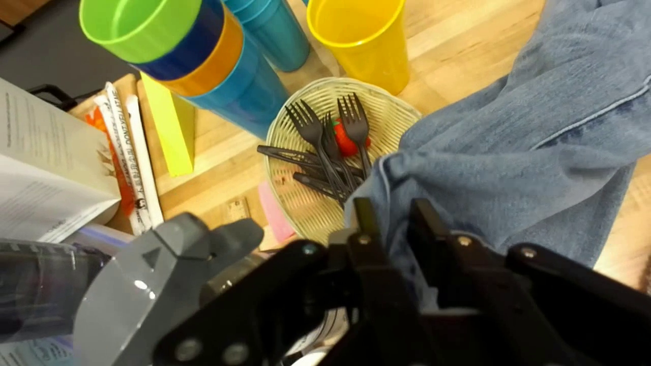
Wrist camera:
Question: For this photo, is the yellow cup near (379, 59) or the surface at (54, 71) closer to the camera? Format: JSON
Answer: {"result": "yellow cup near (379, 59)"}

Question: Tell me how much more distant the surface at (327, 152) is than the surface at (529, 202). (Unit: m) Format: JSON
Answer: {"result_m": 0.20}

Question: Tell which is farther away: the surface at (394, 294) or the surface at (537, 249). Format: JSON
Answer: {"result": "surface at (537, 249)"}

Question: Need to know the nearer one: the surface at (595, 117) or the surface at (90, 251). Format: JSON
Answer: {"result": "surface at (595, 117)"}

